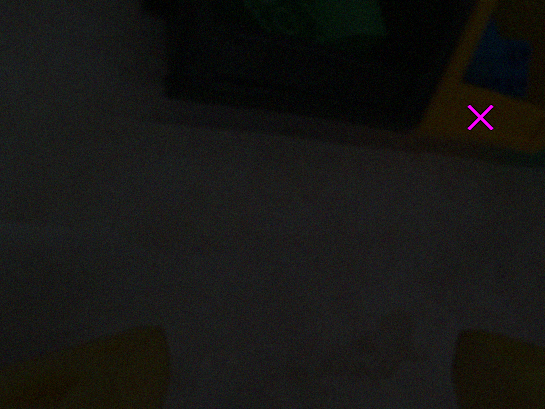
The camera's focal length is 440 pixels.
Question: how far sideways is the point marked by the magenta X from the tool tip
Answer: From here, 9.1 cm to the right.

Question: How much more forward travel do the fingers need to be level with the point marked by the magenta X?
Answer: Approx. 15.9 cm.

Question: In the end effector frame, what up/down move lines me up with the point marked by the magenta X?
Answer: That's 0.6 cm up, gripper frame.

